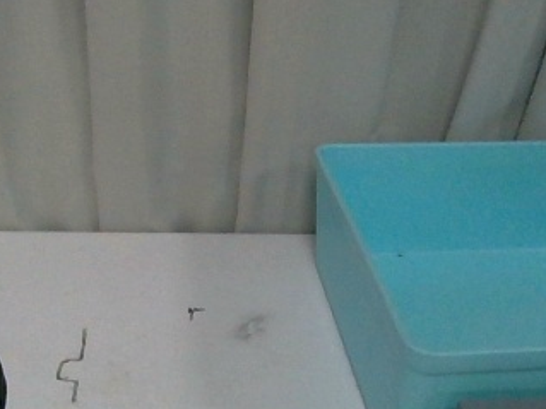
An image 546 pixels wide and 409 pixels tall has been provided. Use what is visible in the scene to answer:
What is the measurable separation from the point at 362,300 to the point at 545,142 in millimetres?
237

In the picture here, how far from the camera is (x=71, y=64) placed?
0.508m

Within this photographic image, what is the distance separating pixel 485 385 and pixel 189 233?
314 millimetres

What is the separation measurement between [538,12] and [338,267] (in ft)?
0.784

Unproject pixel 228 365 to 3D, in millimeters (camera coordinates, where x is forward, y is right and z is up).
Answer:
(465, -31, -110)

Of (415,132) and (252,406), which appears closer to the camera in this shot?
(252,406)

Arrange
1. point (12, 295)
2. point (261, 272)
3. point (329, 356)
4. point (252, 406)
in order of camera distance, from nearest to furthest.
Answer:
1. point (252, 406)
2. point (329, 356)
3. point (12, 295)
4. point (261, 272)

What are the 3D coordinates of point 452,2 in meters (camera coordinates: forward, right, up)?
(0.521, 0.131, 0.149)

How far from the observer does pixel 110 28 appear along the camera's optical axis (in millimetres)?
485

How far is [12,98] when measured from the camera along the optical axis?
51.6 centimetres

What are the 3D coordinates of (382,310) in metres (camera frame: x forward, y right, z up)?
(0.380, 0.059, -0.058)

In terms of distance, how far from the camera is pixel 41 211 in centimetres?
58.1

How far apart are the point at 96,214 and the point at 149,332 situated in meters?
0.145

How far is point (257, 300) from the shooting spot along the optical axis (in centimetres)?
52.7

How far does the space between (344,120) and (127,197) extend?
0.192 metres

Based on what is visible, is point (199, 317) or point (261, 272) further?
point (261, 272)

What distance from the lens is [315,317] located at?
1.692ft

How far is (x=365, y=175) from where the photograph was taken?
548 millimetres

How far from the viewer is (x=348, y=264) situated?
455mm

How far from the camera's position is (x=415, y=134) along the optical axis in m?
0.578

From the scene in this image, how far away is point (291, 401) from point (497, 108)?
0.288 meters

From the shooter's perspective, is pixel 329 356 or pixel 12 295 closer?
pixel 329 356

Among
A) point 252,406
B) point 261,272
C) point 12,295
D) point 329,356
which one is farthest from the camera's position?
point 261,272
